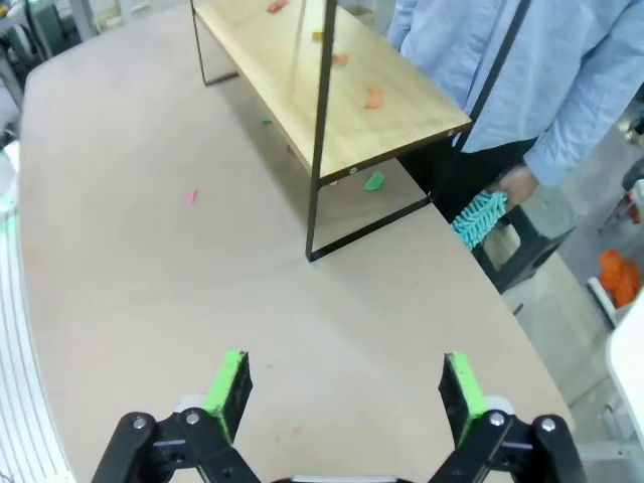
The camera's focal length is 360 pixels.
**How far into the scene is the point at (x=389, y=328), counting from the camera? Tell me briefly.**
Looking through the camera, the point at (x=389, y=328) is about 0.421 metres away.

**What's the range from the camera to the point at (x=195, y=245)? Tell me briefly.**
The point at (x=195, y=245) lies at roughly 0.455 metres from the camera.

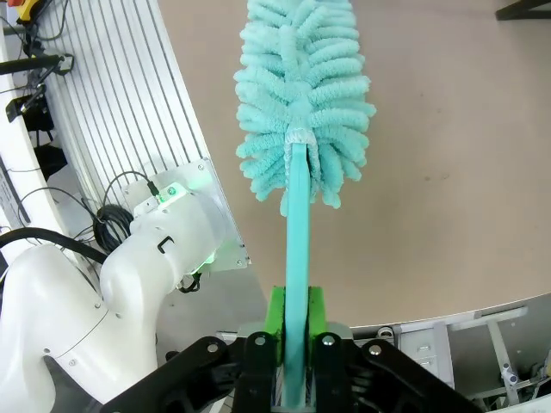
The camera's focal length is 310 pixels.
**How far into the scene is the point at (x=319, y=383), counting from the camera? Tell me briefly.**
Looking through the camera, the point at (x=319, y=383) is about 0.080 metres away.

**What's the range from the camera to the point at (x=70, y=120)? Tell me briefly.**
The point at (x=70, y=120) lies at roughly 0.625 metres from the camera.

